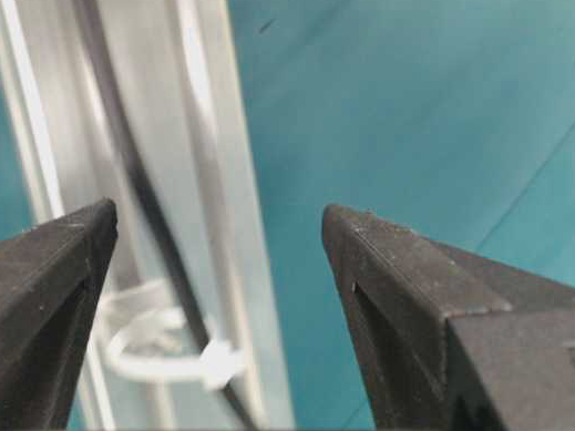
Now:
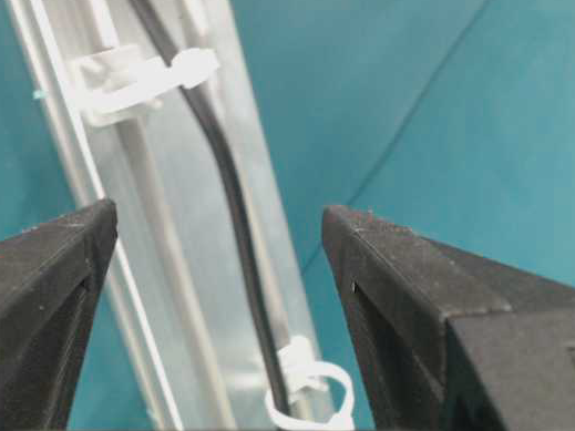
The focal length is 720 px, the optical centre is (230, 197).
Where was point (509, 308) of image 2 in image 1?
on the gripper
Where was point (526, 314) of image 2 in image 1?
on the gripper
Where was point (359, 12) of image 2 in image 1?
[392, 206]
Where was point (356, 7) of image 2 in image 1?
[389, 201]
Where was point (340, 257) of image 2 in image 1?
on the gripper
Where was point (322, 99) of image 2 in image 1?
hidden
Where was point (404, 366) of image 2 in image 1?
on the gripper
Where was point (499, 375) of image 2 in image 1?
on the gripper
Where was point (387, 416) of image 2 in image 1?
on the gripper
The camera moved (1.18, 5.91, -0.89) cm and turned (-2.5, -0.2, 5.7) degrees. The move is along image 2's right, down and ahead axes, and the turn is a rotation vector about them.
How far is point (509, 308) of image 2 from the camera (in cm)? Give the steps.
Match in image 1: it moves with the camera, so can't triangulate
Depth by eye ~ 8.5 cm
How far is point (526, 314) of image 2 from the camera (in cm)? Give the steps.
Match in image 1: it moves with the camera, so can't triangulate
Depth by eye ~ 8.4 cm
